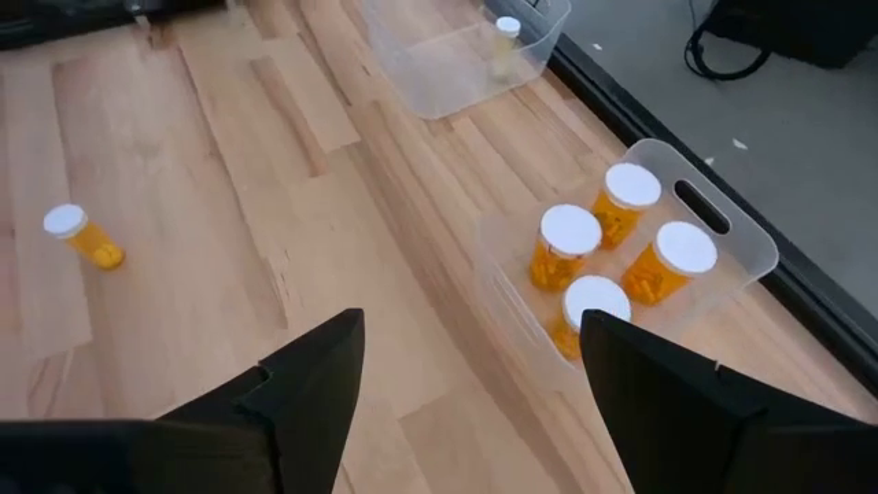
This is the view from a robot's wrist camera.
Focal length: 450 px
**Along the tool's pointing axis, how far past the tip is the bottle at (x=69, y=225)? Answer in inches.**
approximately 8.5 inches

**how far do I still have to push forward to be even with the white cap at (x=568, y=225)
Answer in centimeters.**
approximately 22.3 centimeters

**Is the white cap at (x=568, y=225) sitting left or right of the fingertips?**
right

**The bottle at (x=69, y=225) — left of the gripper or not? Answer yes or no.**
yes

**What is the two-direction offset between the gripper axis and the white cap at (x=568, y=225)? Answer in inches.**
right by 3.4 inches and down by 1.7 inches

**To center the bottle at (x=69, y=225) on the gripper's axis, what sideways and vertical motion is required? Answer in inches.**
left by 11.2 inches and down by 1.6 inches

